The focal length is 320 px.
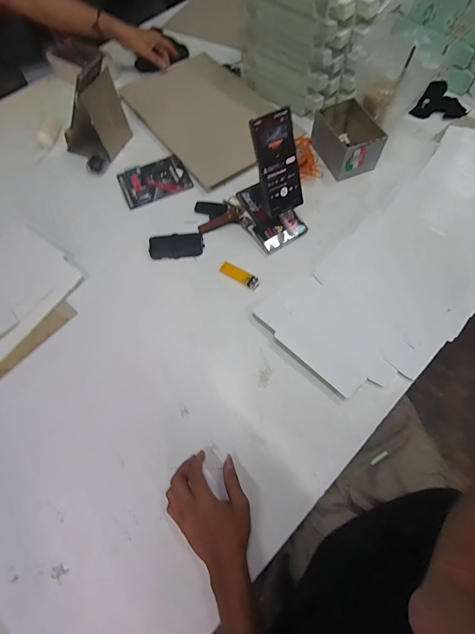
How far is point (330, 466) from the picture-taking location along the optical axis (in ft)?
1.583

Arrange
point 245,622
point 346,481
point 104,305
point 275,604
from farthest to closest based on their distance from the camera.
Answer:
point 104,305
point 346,481
point 275,604
point 245,622

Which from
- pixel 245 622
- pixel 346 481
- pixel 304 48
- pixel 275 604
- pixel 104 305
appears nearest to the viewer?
pixel 245 622

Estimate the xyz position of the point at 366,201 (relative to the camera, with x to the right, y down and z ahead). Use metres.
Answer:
(0.277, -0.246, 0.692)

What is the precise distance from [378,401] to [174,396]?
1.087 feet

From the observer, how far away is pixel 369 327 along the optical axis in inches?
22.22

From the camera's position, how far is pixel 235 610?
0.389 m

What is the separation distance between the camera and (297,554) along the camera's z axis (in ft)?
1.657

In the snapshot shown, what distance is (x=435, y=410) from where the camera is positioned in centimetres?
117.3

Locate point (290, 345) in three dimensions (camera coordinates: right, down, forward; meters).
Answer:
(0.090, 0.049, 0.549)

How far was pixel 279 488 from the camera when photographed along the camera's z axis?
0.477 metres

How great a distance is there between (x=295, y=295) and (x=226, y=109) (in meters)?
0.570

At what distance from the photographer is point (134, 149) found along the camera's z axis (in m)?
0.782

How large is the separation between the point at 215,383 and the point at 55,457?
0.270 m

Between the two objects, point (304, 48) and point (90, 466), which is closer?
point (90, 466)

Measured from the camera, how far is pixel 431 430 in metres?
1.146

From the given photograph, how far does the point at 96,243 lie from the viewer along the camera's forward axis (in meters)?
0.680

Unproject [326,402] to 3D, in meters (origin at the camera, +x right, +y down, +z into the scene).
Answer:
(0.143, 0.139, 0.523)

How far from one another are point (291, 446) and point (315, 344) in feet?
0.556

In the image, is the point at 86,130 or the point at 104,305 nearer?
the point at 104,305

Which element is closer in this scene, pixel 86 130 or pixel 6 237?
pixel 6 237

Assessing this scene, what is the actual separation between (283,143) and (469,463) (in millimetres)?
1199

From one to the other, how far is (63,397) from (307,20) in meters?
0.848
